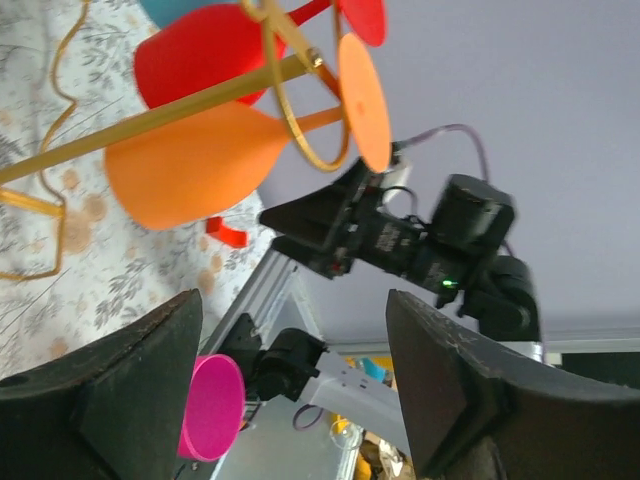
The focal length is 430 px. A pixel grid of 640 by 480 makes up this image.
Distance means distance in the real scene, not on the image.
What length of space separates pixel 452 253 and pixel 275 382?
27.8cm

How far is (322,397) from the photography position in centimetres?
55.0

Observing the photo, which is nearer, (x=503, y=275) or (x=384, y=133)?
(x=384, y=133)

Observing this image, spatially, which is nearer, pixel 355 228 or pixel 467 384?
pixel 467 384

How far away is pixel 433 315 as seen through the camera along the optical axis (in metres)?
0.114

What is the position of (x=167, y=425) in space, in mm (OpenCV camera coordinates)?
(-38, 47, 106)

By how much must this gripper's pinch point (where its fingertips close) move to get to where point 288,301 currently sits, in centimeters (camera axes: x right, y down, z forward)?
(-5.4, 10.1, 69.7)

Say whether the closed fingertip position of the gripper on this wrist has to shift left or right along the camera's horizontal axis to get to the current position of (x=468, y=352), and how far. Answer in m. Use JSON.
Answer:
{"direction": "right", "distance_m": 0.038}

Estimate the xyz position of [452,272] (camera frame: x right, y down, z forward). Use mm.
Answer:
(130, 32, 428)

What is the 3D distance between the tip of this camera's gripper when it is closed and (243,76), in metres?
0.125

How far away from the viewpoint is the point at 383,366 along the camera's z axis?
0.979 m

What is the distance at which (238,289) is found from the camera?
0.699 metres

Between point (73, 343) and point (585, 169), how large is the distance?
0.720 m

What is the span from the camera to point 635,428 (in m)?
0.044

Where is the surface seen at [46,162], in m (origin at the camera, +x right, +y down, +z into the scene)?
(-0.181, -0.051, 0.276)

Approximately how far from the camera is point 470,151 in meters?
0.690

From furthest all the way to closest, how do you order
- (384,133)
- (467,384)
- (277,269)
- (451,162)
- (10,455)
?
(277,269) > (451,162) > (384,133) > (467,384) > (10,455)

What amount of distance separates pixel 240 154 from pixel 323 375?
1.210 ft

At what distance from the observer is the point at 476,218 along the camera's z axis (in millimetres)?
400

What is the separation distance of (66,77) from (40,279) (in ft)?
0.729

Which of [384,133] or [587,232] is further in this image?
[587,232]

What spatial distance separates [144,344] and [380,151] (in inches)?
7.46

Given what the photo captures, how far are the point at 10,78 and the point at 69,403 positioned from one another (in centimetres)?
46.1

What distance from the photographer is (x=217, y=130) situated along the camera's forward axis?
25.6 centimetres

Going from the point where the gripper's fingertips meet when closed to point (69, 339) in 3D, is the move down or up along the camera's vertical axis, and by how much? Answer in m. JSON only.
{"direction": "down", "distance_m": 0.079}

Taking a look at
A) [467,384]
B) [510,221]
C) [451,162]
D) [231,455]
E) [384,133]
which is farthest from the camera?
[451,162]

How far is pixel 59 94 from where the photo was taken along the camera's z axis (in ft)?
1.448
